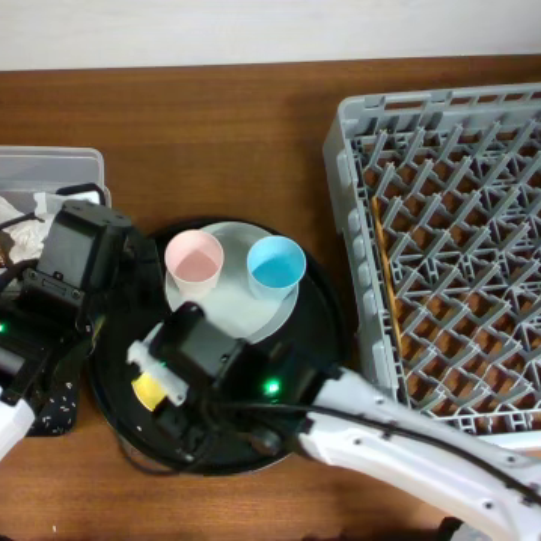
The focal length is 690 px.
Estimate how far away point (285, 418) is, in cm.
52.0
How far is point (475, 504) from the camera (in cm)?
44.0
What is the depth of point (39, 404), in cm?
49.1
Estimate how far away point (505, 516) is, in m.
0.428
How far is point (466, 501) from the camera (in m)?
0.444
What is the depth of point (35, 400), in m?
0.478
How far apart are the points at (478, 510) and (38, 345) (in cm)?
30.7
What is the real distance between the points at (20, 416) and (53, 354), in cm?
4.6
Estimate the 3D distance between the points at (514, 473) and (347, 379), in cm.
13.0
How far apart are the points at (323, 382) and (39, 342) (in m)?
0.213
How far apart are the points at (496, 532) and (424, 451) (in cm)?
6.5
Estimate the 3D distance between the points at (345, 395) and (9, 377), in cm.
24.2
